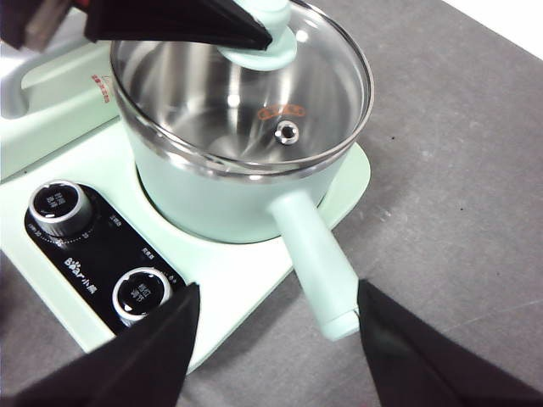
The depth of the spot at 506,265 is 36.2 cm.
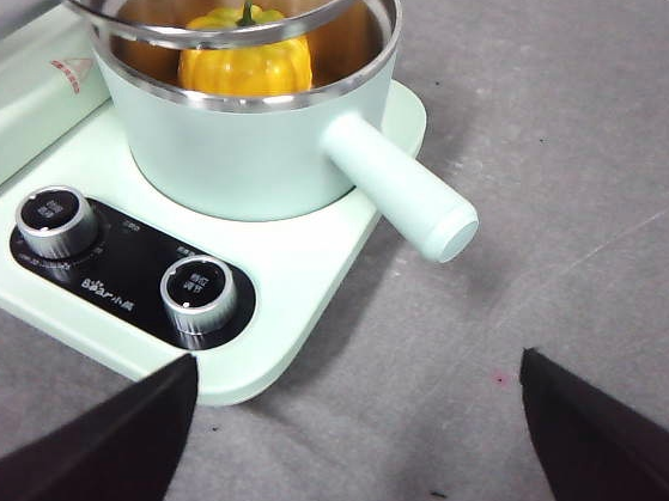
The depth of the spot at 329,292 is 28.5 cm.
